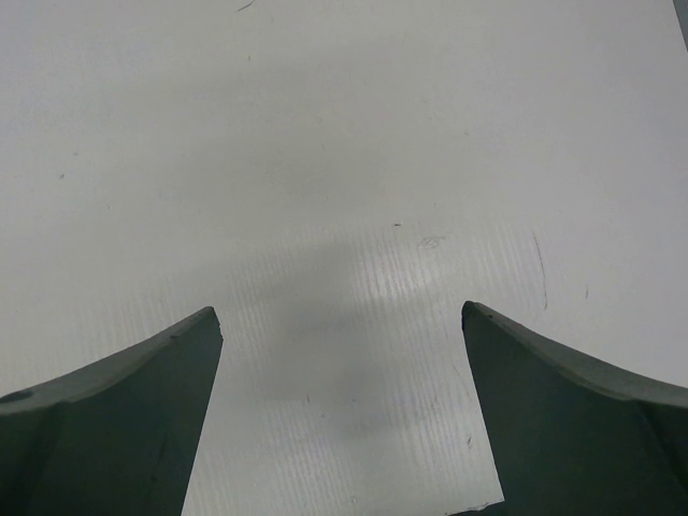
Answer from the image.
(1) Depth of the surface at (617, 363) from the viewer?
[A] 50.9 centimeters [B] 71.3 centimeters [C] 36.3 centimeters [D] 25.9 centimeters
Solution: [D]
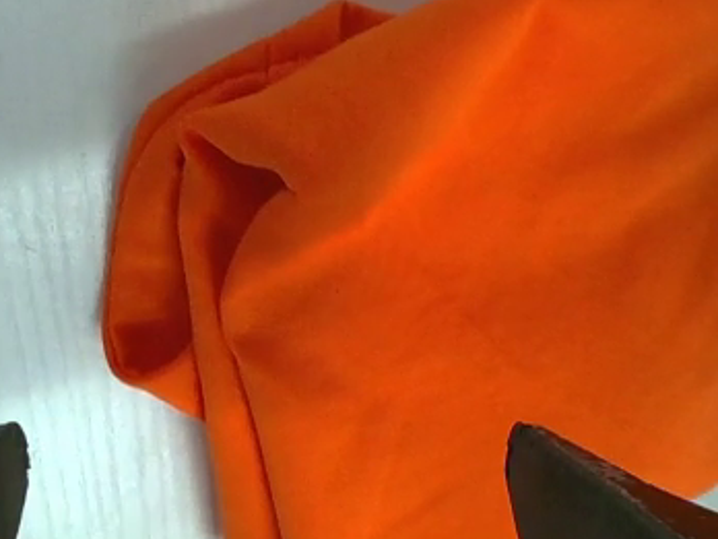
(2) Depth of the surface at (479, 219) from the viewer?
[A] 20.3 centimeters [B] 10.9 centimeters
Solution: [A]
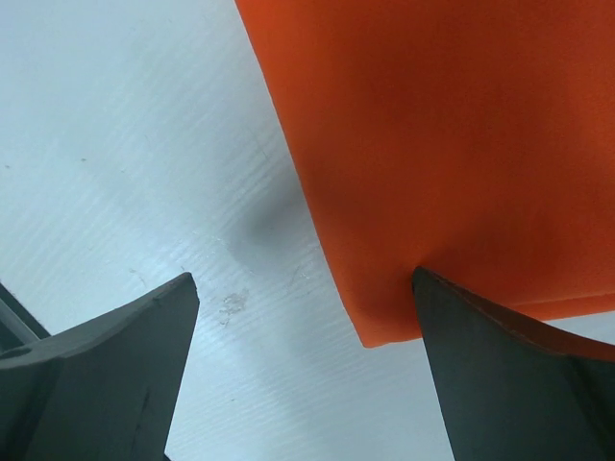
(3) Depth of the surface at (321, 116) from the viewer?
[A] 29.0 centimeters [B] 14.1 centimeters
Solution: [B]
